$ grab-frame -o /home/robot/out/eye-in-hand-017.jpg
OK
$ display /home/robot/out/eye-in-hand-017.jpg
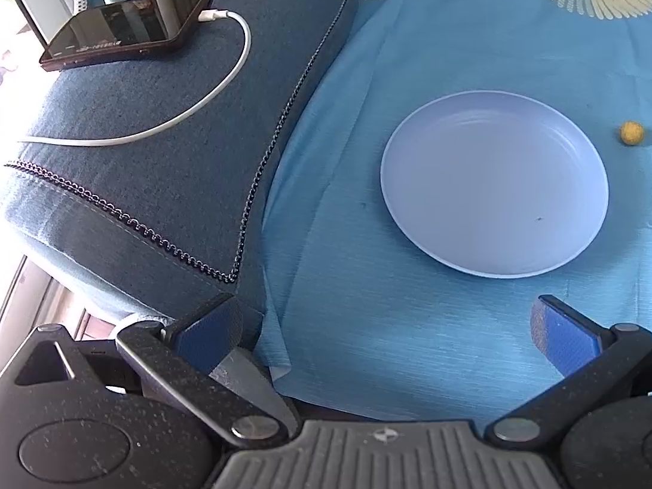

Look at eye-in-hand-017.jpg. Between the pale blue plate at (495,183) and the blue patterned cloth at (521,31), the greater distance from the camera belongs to the blue patterned cloth.
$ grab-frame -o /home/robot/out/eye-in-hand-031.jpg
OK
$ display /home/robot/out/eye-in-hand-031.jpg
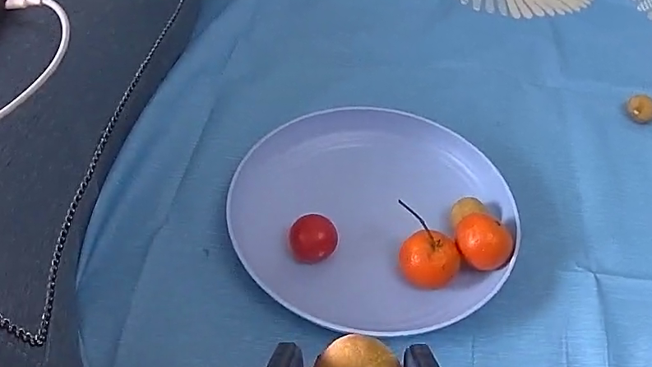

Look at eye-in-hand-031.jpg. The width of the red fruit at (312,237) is 33 mm.
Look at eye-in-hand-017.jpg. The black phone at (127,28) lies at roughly 291 mm from the camera.
